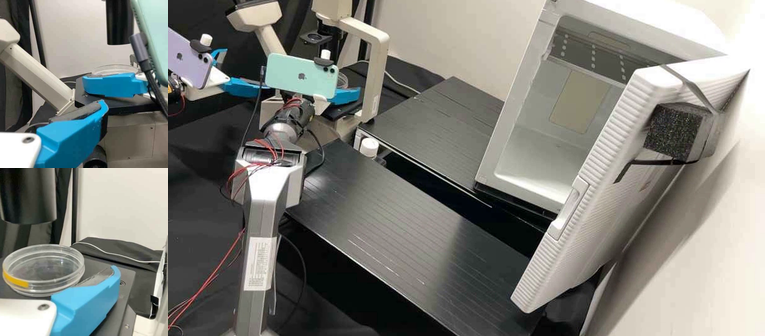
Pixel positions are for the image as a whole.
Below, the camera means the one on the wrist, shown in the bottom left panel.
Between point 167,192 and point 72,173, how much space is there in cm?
50.6

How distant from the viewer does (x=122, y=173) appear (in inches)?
29.45

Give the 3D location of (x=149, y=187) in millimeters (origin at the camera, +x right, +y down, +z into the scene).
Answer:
(302, -298, 715)

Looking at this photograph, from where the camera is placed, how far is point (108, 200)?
2.699 ft

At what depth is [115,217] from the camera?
2.739 feet

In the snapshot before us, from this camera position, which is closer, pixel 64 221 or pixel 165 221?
pixel 165 221

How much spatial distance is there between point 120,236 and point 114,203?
0.176 metres

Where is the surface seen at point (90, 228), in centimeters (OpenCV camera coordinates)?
(3.8, -13.7, 92.7)

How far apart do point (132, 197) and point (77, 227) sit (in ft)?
1.174

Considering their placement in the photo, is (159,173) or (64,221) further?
(64,221)

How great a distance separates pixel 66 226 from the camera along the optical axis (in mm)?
1015

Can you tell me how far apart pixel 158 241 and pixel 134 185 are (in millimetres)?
295

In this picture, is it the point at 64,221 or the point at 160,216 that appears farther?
the point at 64,221

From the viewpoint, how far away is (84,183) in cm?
85.2

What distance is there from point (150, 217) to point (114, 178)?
261 mm

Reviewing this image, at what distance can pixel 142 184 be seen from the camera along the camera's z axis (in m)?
0.724

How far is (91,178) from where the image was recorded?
2.709 feet

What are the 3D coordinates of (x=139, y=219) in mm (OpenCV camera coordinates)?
(281, -165, 782)

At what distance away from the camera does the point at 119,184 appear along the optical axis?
2.532 feet

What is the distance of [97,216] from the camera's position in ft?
2.883

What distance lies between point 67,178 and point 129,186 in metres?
0.360
